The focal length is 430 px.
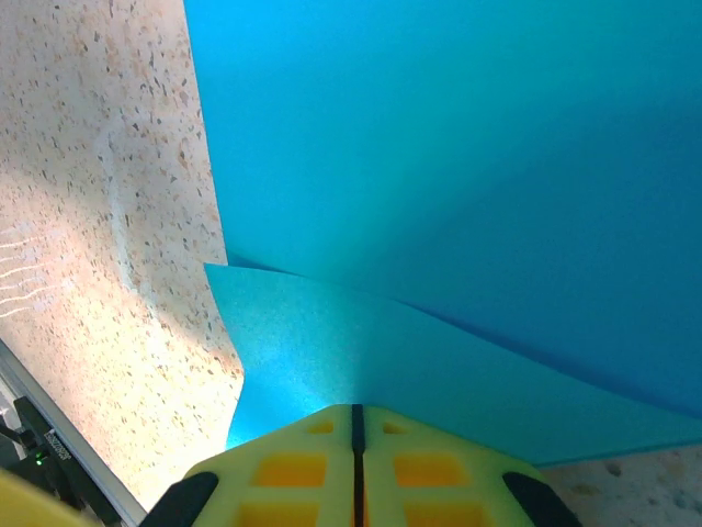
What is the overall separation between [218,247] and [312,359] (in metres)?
0.039

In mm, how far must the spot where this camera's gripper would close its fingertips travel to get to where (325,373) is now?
14

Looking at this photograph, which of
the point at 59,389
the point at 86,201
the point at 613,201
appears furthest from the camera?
the point at 59,389

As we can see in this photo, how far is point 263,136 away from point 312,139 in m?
0.014

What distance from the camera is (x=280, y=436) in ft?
0.242

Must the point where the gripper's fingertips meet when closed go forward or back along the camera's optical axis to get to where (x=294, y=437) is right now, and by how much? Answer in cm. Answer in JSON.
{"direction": "back", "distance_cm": 2.0}

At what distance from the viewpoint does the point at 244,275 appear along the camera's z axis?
106 mm

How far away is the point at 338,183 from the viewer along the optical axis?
0.078 metres

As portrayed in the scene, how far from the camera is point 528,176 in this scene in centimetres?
5.6

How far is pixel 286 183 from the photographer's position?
86 millimetres

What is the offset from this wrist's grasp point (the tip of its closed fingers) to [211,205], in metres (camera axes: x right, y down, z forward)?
(-0.037, -0.050, 0.014)

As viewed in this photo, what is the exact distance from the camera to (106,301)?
17.9 cm

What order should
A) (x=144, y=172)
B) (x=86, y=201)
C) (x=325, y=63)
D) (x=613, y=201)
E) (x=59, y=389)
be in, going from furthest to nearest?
(x=59, y=389) > (x=86, y=201) > (x=144, y=172) > (x=325, y=63) > (x=613, y=201)

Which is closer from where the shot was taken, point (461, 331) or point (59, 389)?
point (461, 331)

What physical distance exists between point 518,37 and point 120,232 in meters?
0.141

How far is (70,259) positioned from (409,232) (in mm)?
185

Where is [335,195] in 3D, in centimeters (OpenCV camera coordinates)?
(-0.3, -1.3, 7.9)

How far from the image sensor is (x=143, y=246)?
14.0 centimetres

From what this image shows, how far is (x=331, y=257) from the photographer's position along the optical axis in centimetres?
8.4

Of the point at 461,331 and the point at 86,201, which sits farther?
the point at 86,201

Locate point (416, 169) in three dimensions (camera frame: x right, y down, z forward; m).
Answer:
(0.010, -0.015, 0.066)

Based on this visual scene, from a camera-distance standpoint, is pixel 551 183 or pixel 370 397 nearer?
pixel 551 183

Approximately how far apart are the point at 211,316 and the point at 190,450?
78mm

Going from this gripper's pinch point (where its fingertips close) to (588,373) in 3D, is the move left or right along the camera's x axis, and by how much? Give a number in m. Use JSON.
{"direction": "right", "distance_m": 0.031}

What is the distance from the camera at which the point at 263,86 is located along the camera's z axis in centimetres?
8.2

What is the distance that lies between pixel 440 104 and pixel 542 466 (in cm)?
5.8

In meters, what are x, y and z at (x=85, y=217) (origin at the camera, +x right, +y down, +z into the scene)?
(-0.105, -0.020, 0.167)
